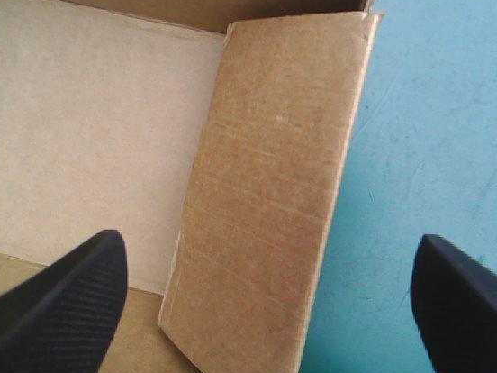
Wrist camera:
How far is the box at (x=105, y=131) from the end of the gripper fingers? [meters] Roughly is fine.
0.21 m.

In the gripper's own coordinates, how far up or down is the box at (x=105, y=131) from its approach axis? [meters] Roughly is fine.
0.02 m down.

